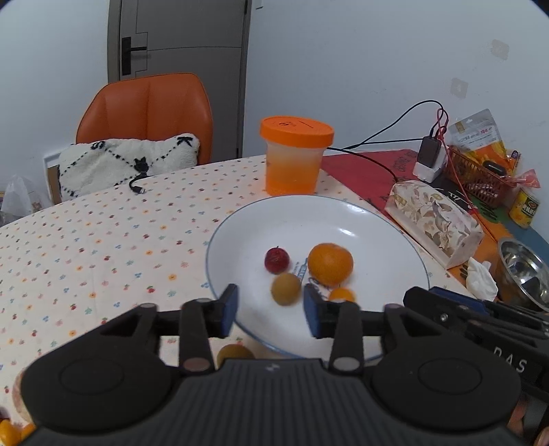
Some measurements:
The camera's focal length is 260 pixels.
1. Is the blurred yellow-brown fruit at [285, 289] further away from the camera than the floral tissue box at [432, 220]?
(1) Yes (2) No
2
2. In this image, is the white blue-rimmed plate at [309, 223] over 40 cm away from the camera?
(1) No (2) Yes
1
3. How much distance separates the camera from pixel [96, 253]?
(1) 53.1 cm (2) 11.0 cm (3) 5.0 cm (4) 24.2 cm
4
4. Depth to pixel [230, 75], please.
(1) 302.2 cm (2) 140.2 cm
2
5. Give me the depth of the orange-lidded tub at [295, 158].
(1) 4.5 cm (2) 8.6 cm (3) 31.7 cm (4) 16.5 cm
3
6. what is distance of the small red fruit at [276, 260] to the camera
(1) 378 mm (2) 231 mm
2
